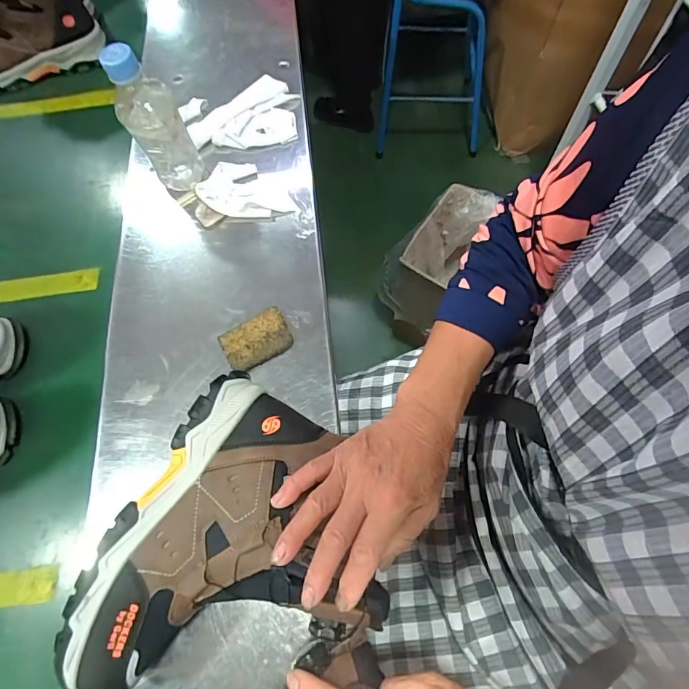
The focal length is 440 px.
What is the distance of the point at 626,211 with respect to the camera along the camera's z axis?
0.246m

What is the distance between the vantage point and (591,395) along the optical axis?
9.63 inches

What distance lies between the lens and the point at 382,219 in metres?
1.531

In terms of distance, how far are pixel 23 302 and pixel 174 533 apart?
0.400m

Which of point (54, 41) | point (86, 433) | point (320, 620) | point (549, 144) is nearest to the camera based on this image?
point (320, 620)

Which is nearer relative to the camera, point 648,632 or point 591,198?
point 648,632

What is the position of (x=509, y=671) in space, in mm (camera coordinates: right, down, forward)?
(136, 270, 361)

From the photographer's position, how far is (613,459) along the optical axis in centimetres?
25.0

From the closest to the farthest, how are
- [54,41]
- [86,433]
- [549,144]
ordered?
[86,433], [54,41], [549,144]

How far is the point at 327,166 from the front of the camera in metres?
1.528

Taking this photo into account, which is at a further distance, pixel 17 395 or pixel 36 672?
pixel 17 395

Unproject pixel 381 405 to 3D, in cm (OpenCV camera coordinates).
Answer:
(4.1, 6.8, 48.8)

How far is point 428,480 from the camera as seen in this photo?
305mm

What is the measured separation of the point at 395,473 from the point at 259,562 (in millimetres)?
114

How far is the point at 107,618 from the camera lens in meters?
0.289

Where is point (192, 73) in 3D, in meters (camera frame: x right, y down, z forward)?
(-0.232, -0.414, 0.669)

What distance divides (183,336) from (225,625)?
10.85 inches

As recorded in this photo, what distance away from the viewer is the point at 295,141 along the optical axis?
1.891ft

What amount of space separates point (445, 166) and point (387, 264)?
2.324 ft

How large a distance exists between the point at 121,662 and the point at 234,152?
0.545 meters

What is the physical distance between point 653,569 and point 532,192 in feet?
0.851

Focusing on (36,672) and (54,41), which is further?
(54,41)

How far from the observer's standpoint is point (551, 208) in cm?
31.5
